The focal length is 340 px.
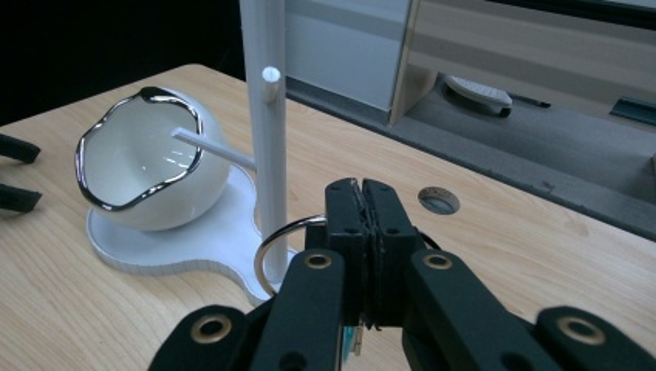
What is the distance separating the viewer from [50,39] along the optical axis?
3.258 feet

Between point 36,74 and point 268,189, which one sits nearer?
point 268,189

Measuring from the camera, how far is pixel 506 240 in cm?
36.0

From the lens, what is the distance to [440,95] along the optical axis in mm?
1984

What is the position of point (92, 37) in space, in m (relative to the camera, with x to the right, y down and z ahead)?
(-0.766, -0.480, 1.086)

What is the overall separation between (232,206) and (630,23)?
3.409 ft

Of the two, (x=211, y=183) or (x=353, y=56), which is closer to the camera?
(x=211, y=183)

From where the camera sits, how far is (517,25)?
1.196 metres

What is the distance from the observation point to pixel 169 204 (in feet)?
0.921

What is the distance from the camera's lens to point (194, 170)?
279 mm

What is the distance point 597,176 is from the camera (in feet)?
4.819

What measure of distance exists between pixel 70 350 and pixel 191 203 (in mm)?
138

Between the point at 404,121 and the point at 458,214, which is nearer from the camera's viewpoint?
the point at 458,214

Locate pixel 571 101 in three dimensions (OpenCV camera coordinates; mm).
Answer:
(897, -308, 1225)

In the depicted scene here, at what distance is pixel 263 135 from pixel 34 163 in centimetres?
39.5

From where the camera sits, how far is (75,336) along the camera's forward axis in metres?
0.260

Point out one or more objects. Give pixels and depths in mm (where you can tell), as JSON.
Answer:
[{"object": "white post", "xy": [265, 130], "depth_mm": 188}, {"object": "key ring", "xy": [282, 252]}]

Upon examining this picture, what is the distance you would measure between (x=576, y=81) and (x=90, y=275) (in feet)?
4.851
